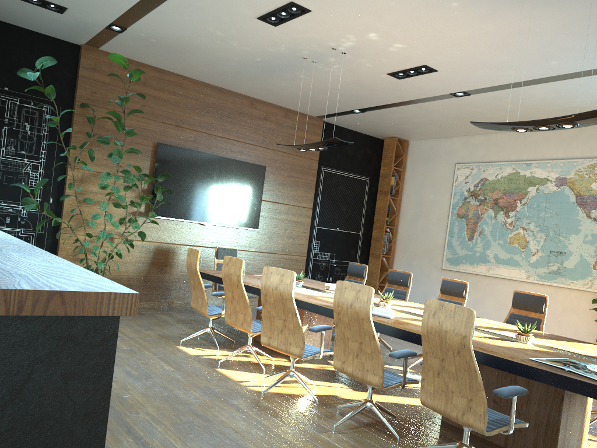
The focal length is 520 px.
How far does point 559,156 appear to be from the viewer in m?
8.42

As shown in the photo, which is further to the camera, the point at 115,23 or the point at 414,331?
the point at 115,23

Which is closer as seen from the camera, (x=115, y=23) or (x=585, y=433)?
(x=585, y=433)

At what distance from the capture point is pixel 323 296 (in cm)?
561

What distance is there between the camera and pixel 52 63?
6337 millimetres

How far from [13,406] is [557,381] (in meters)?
2.93

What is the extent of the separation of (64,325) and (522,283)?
344 inches

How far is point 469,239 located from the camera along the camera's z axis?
961 centimetres

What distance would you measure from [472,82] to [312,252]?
4587 mm

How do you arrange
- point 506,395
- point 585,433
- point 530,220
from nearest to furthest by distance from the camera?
point 506,395 < point 585,433 < point 530,220

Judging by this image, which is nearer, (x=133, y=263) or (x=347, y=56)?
(x=347, y=56)

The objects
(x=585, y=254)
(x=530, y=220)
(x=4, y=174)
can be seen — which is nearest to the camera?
(x=4, y=174)

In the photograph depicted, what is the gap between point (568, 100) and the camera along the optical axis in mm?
7071

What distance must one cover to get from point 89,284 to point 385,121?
29.0ft

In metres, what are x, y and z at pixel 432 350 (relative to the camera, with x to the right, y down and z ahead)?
(0.86, 0.66, 3.31)

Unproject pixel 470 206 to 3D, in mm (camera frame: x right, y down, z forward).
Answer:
(3209, -779, 9654)

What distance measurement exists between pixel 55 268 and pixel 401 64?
5.86 m

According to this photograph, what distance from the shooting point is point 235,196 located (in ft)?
29.2

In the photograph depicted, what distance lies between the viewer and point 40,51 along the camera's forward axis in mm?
7026

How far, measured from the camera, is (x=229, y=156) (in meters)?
8.82

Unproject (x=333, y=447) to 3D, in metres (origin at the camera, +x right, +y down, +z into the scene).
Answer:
(0.24, 1.38, 3.57)

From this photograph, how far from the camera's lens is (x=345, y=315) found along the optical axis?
3894 millimetres

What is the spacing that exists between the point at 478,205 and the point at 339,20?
17.2 ft
